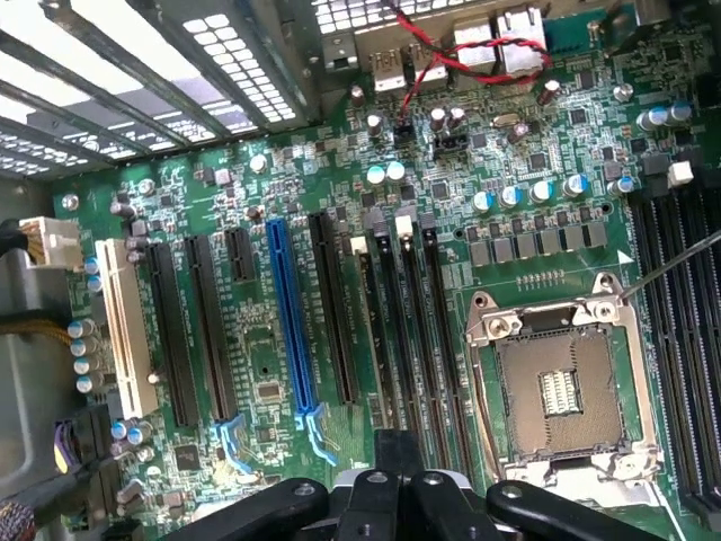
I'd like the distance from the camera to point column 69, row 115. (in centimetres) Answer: Around 16.3 cm.
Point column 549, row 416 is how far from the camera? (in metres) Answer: Close to 0.202 m.
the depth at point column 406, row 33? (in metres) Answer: It's about 0.179 m away.
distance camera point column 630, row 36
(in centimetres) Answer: Its depth is about 18.3 cm.
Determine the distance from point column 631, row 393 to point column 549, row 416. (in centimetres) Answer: Straight line: 3.8 cm.
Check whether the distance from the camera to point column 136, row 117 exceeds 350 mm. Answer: No
